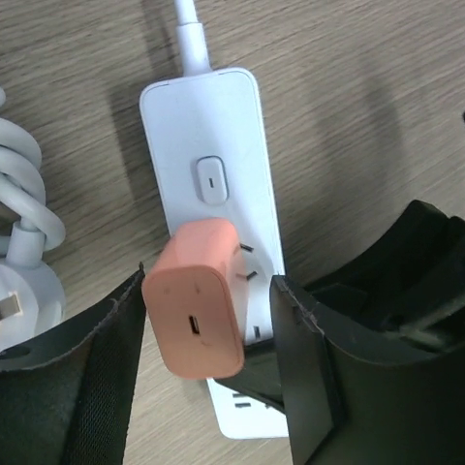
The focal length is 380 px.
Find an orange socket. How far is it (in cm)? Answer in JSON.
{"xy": [196, 290], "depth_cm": 11.4}
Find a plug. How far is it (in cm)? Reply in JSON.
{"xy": [11, 300], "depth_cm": 13.3}
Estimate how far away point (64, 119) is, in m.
0.147
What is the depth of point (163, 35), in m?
0.153
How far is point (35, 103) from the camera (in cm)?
14.1
